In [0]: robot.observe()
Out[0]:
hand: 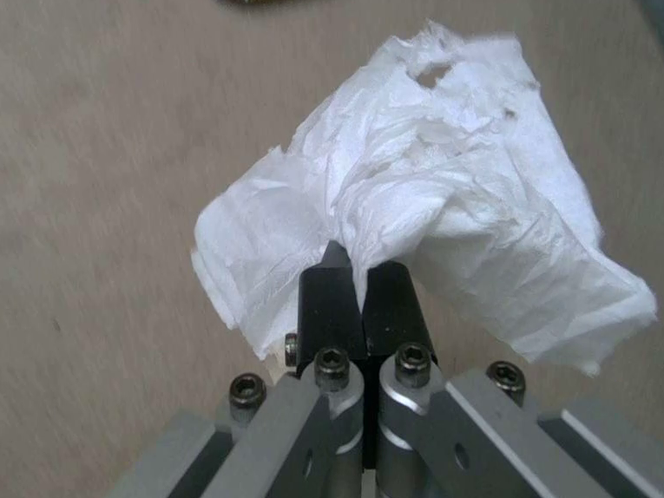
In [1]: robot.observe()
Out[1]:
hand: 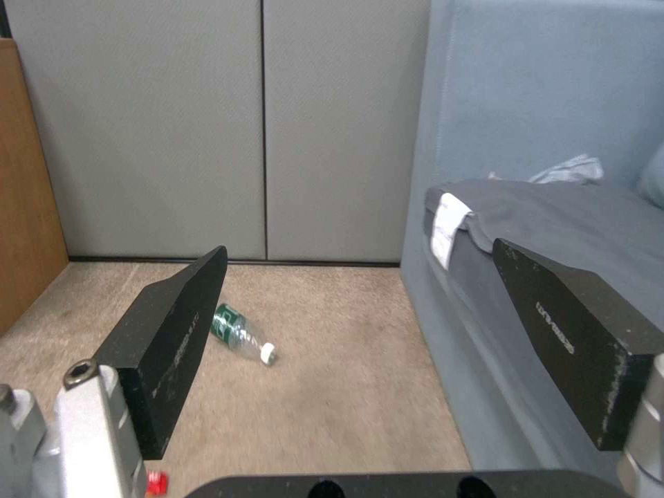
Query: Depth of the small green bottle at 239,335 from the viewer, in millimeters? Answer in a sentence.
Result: It's 715 millimetres away.
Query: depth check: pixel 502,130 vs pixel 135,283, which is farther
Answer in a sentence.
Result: That would be pixel 135,283.
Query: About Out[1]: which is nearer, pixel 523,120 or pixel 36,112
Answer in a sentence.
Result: Pixel 523,120 is the nearer one.
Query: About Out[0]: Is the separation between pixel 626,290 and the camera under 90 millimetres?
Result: No
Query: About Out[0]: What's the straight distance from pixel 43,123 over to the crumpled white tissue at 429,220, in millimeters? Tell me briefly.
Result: Approximately 329 millimetres.
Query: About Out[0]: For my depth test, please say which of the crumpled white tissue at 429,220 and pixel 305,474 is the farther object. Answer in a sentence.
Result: The crumpled white tissue at 429,220 is more distant.
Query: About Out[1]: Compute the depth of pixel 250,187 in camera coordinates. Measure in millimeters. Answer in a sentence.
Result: It's about 876 millimetres away.
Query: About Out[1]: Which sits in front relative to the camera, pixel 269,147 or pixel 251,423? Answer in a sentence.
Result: I'd say pixel 251,423.
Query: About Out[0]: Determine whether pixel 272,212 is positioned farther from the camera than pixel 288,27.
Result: No
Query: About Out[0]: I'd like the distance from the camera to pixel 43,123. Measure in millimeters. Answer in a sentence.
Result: The depth is 323 millimetres.
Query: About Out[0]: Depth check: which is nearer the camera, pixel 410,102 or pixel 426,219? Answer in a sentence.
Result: Pixel 426,219 is closer to the camera.
